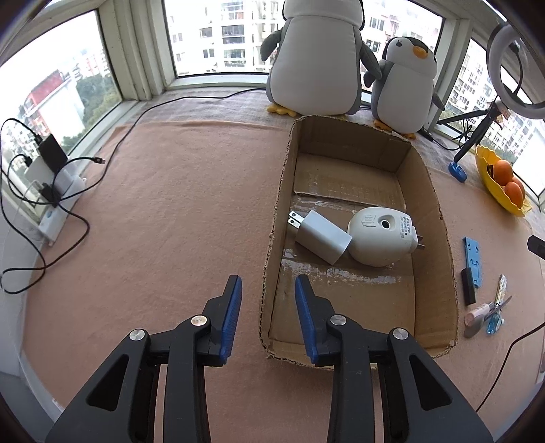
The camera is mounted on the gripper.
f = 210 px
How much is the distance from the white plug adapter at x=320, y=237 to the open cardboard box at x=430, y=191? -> ~5.8 in
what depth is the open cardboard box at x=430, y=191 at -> ~7.2 in
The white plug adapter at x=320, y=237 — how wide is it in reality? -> ~1.3 in
